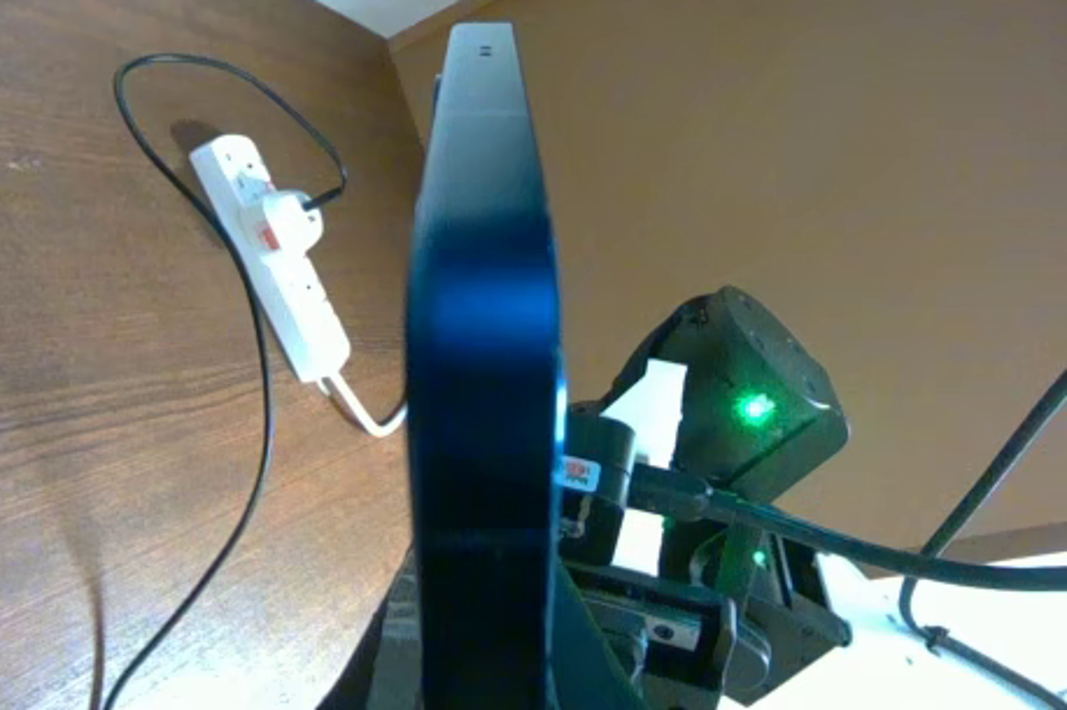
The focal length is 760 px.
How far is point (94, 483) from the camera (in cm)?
41.9
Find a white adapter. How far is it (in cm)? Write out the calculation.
Pixel: (273, 229)
Endpoints: (229, 135), (342, 365)
Span in the image = sqrt((342 - 229)**2 + (365 - 135)**2) = 256 px
Physical span ~ 20.5 cm
Distance from the camera = focal length * physical span / span in the image = 760 * 20.5 / 256 = 60.9 cm
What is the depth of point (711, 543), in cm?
29.5
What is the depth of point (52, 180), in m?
0.457
